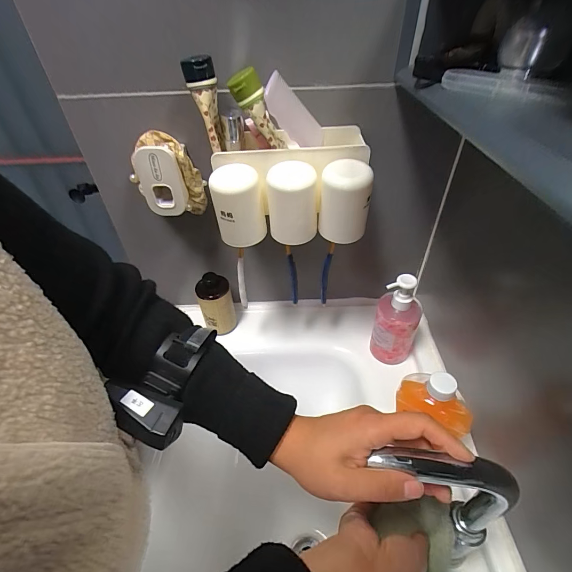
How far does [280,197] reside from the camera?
1.258ft

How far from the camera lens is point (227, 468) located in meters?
0.47

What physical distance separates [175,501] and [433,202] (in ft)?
2.02

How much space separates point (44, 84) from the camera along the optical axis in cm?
60.6

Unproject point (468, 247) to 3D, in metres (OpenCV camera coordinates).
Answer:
(0.322, -0.068, 0.566)

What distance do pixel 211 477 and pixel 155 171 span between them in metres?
0.44

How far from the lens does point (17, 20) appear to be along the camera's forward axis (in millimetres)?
543

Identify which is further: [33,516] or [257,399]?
[257,399]

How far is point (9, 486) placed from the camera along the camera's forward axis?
14.0 centimetres

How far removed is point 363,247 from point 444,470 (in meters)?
0.47

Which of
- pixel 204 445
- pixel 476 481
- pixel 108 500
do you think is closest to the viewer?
pixel 108 500

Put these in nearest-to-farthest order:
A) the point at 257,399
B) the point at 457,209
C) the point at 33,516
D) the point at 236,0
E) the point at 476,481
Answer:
the point at 33,516 → the point at 476,481 → the point at 257,399 → the point at 236,0 → the point at 457,209

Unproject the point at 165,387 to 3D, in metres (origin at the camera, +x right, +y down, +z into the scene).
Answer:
(-0.103, 0.087, 0.276)

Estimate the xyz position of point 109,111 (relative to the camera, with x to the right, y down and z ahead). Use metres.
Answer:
(-0.250, -0.247, 0.453)

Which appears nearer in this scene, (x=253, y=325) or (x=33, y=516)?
(x=33, y=516)

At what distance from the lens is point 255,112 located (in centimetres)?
38.5

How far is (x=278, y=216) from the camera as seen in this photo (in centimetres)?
40.8

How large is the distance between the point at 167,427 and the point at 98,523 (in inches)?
2.61

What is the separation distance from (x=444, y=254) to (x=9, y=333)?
63.7 cm

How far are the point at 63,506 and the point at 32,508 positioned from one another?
20mm

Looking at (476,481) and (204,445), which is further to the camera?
(204,445)

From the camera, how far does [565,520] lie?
0.38 m

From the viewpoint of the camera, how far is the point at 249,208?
0.40 meters
